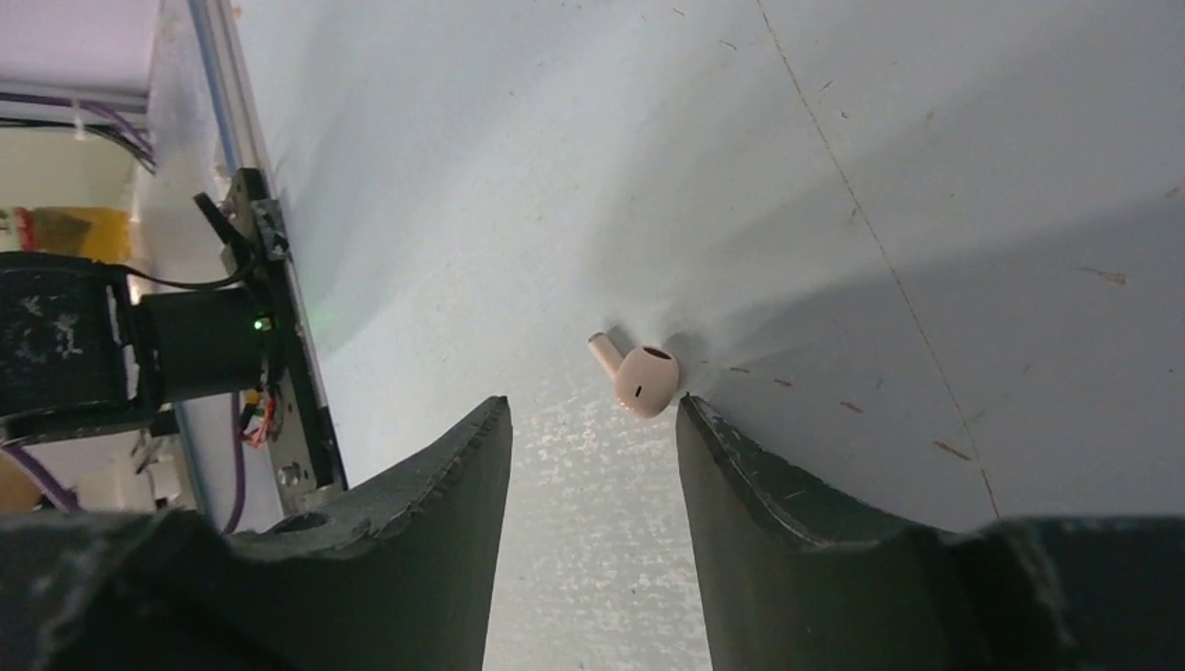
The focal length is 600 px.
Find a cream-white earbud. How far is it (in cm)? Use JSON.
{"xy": [643, 371], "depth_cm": 15.0}
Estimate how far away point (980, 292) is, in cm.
10.2
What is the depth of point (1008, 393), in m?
0.101
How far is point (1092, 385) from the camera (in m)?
0.093
